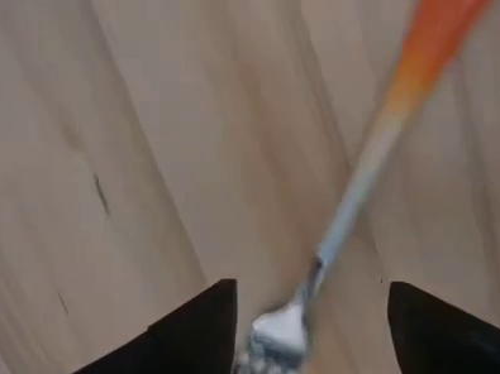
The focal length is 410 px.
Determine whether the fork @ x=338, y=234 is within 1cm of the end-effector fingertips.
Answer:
no
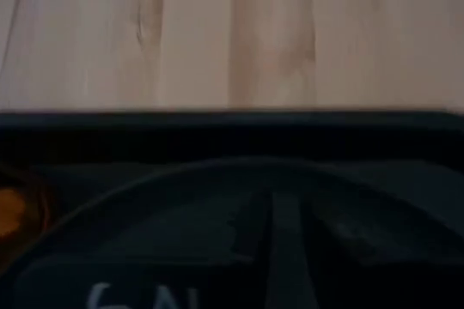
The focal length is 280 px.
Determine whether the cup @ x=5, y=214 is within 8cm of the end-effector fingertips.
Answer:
no
